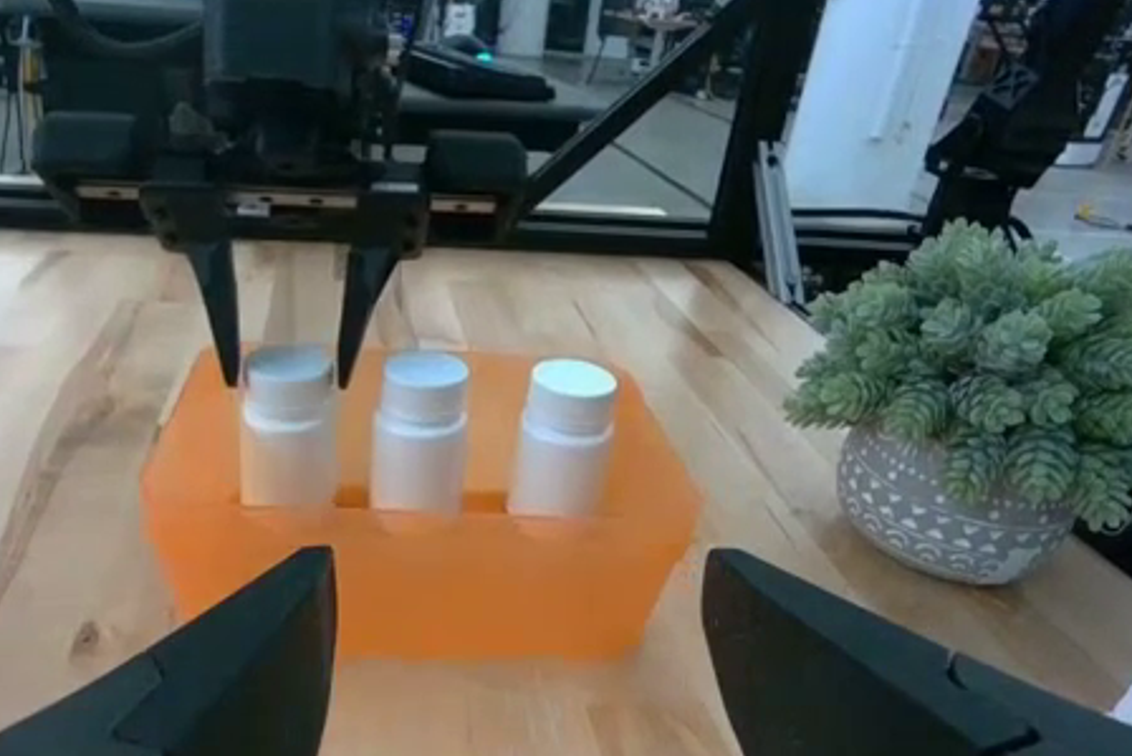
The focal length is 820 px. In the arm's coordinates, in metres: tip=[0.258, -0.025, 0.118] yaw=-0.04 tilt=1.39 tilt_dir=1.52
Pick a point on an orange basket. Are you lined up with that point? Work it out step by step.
Orange basket: pixel (483, 585)
Spot straight below the gripper: below the picture
Offset right in the picture ~ 0.011 m
Offset up in the picture ~ 0.132 m
Picture right, in the arm's axes = (cos(yaw), sin(yaw)) = (cos(-0.04), sin(-0.04)) = (0.999, -0.040)
Picture up, in the arm's axes = (-sin(yaw), cos(yaw)) = (0.040, 0.999)
Move = offset right * picture right + offset up * picture up = 0.011 * (0.999, -0.040) + 0.132 * (0.040, 0.999) = (0.016, 0.131) m
New position = tip + move = (0.258, -0.025) + (0.016, 0.131) = (0.274, 0.106) m
Length of the move = sqrt(0.016**2 + 0.131**2) = 0.132 m
Lined up (within 0.02 m)? 0.132 >= 0.02, so no
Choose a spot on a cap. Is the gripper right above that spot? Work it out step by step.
Cap: pixel (574, 385)
Spot straight below the gripper: below the picture
Offset right in the picture ~ 0.042 m
Offset up in the picture ~ 0.197 m
Picture right, in the arm's axes = (cos(yaw), sin(yaw)) = (cos(-0.04), sin(-0.04)) = (0.999, -0.040)
Picture up, in the arm's axes = (-sin(yaw), cos(yaw)) = (0.040, 0.999)
Move = offset right * picture right + offset up * picture up = 0.042 * (0.999, -0.040) + 0.197 * (0.040, 0.999) = (0.050, 0.195) m
New position = tip + move = (0.258, -0.025) + (0.050, 0.195) = (0.308, 0.170) m
Length of the move = sqrt(0.050**2 + 0.195**2) = 0.201 m
Lined up (within 0.02 m)? 0.201 >= 0.02, so no
